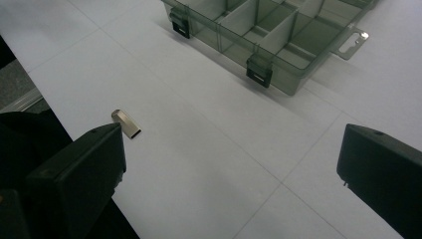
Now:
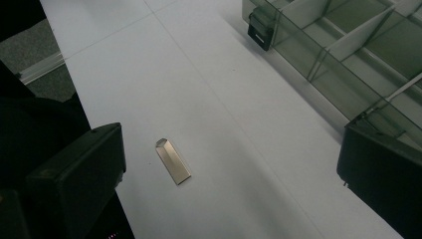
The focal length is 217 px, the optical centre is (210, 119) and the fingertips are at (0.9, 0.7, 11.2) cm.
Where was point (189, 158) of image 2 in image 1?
[138, 118]
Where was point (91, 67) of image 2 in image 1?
[52, 73]
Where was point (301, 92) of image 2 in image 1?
[216, 60]
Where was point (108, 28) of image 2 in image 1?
[64, 44]
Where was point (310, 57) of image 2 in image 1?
[213, 33]
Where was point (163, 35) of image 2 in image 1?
[110, 42]
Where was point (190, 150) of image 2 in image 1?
[138, 113]
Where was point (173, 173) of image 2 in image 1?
[126, 131]
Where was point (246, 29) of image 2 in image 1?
[172, 26]
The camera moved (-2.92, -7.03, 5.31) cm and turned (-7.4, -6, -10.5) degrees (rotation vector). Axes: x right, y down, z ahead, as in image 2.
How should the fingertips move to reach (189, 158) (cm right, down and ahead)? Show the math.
In image 1: (138, 118)
Lens distortion: small
Corrected for the turn = (138, 118) rotated by (7.4, 6, 10.5) degrees = (166, 79)
Shift in y = 79 - 158 = -79 px
Pixels from centre = 79 - 119 = -40 px
Depth = (focal length * move down - pixels from centre * move ahead) / shift = (217 * (-7.03) - (-40) * 5.31) / (-79) = (-1525.51 - (-212.4)) / (-79) = -1313.11 / (-79) = 16.6 cm
Right of the camera = (x - centre x) * depth / focal length = (189 - 210) * 16.6 / 217 = -1.6 cm
Down from the camera = (y - centre y) * depth / focal length = (158 - 119) * 16.6 / 217 = 3.0 cm
Offset = (right, down, depth) - fingertips = (-1.6, 3.0, 16.6) - (0.9, 0.7, 11.2) = (-2.5, 2.3, 5.4) cm
Is that point where the fingertips would close? no
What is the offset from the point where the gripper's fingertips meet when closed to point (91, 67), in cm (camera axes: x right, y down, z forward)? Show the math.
In image 1: (52, 73)
Lens distortion: small
Corrected for the turn = (52, 73) rotated by (7.4, 6, 10.5) degrees = (91, 21)
Shift in y = 21 - 67 = -46 px
Pixels from centre = 21 - 119 = -98 px
Depth = (focal length * move down - pixels from centre * move ahead) / shift = (217 * (-7.03) - (-98) * 5.31) / (-46) = (-1525.51 - (-520.38)) / (-46) = -1005.13 / (-46) = 21.9 cm
Right of the camera = (x - centre x) * depth / focal length = (91 - 210) * 21.9 / 217 = -12.0 cm
Down from the camera = (y - centre y) * depth / focal length = (67 - 119) * 21.9 / 217 = -5.2 cm
Offset = (right, down, depth) - fingertips = (-12.0, -5.2, 21.9) - (0.9, 0.7, 11.2) = (-12.9, -5.9, 10.7) cm
Is that point where the fingertips would close? no
